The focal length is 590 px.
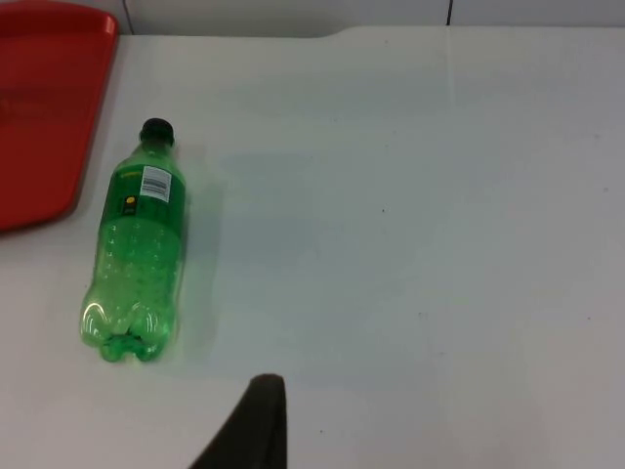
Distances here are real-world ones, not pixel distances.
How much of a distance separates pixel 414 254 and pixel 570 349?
138mm

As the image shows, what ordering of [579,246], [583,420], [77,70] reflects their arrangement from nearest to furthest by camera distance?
[583,420] → [579,246] → [77,70]

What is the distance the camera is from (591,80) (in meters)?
0.64

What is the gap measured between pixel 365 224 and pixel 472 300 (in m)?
0.12

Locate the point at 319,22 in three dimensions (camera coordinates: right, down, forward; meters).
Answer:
(0.010, -0.280, 0.733)

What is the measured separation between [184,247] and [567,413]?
1.063 feet

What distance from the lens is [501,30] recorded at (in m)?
0.71

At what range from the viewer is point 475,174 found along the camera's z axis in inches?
21.98

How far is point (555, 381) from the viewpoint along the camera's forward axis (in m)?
0.42

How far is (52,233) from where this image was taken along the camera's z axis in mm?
532

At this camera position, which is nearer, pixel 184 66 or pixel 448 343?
pixel 448 343

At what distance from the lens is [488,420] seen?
1.330 ft

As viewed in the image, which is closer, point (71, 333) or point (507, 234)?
point (71, 333)

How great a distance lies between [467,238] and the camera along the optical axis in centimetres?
50.9

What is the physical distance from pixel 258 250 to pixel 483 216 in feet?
0.66

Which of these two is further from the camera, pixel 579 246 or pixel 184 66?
pixel 184 66

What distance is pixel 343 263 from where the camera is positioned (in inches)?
19.57

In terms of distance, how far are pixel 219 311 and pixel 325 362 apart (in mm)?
96

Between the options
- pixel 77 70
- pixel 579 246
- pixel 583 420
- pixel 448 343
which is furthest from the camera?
pixel 77 70

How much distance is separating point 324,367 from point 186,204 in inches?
8.34

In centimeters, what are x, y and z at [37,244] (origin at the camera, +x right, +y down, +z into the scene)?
(-23.9, -0.6, 52.4)

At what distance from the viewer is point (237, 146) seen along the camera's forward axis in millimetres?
598

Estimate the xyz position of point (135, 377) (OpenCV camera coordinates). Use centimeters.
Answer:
(-12.8, 9.2, 43.7)
